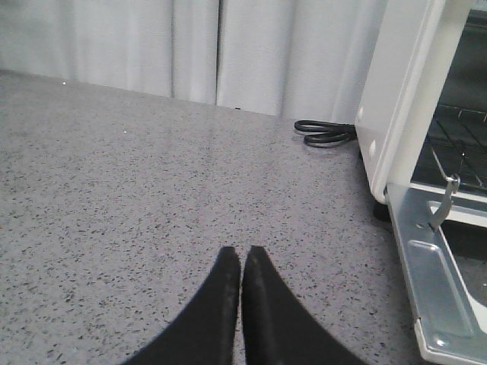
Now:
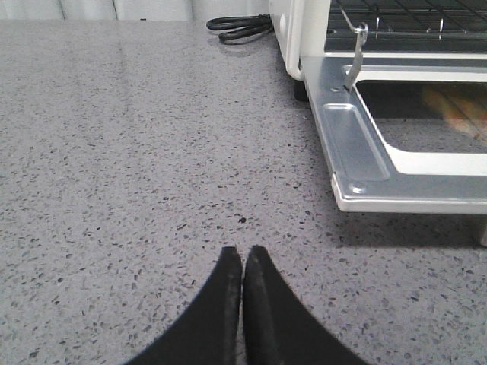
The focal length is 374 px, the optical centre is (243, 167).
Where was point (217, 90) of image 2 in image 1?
[299, 191]
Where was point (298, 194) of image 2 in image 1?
[374, 322]
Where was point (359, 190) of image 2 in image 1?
[443, 343]
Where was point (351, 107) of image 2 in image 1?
[436, 248]
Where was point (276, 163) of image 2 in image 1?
[353, 282]
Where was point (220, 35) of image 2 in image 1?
[305, 137]
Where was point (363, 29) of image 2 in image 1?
[455, 179]
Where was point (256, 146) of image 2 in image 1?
[334, 260]
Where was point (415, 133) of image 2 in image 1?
out of view
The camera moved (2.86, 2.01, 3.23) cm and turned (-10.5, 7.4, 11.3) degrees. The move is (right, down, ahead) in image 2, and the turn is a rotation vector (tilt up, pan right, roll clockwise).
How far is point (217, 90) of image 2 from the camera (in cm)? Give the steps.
In image 1: (299, 191)
Lens distortion: small
Without the rotation = (299, 191) rotated by (10.5, -7.4, -11.3) degrees = (248, 116)
Shift in x = 248 - 217 = 31 px
Pixels from centre = 248 - 243 = 5 px
Depth = (focal length · move right - pixels from centre · move ahead) / shift = (374 · 2.86 - 5 · 3.23) / 31 = (1069.64 - 16.15) / 31 = 1053.49 / 31 = 34.0 cm
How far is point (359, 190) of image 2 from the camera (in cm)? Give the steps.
In image 1: (443, 343)
Lens distortion: small
Without the rotation = (443, 343) rotated by (10.5, -7.4, -11.3) degrees = (396, 225)
Shift in x = 396 - 359 = 37 px
Pixels from centre = 396 - 243 = 153 px
Depth = (focal length · move right - pixels from centre · move ahead) / shift = (374 · 2.86 - 153 · 3.23) / 37 = (1069.64 - 494.19) / 37 = 575.45 / 37 = 15.6 cm
